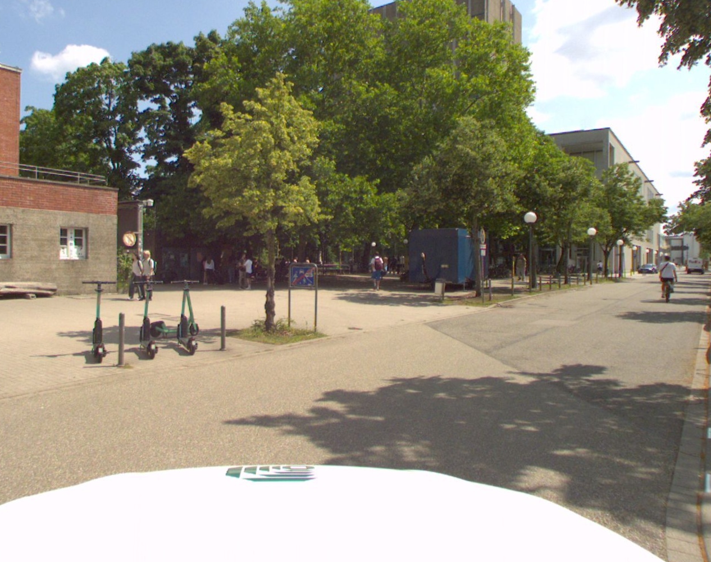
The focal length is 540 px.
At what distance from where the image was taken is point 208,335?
37.1 ft

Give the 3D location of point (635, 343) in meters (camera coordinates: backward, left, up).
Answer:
(-12.01, -5.38, -1.19)

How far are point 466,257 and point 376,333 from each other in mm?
15799

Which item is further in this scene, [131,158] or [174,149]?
[131,158]

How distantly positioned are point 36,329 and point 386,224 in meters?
18.6

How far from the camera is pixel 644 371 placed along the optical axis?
891cm

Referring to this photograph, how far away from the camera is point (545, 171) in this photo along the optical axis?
101 feet

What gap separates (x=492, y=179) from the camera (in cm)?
2236

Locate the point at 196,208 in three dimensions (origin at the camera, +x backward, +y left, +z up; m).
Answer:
(-33.48, 10.32, 4.59)

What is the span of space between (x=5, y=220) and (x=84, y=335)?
9216mm

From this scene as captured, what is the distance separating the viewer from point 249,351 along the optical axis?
9.76 meters

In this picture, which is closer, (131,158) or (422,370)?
(422,370)

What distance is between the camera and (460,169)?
74.7 ft

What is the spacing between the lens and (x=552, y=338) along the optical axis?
1267 cm

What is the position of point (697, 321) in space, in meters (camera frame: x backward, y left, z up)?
(-16.89, -9.13, -1.06)

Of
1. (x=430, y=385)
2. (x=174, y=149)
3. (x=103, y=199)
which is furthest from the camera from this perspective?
(x=174, y=149)

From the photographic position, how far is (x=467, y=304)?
869 inches

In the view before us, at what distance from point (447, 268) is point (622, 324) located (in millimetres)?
11867

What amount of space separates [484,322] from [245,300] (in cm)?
865

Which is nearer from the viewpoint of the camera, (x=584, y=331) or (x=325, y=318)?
(x=584, y=331)

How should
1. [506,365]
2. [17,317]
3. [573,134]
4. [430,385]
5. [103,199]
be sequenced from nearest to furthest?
1. [430,385]
2. [506,365]
3. [17,317]
4. [103,199]
5. [573,134]

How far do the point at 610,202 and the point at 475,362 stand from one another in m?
51.6

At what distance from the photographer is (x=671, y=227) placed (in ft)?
175
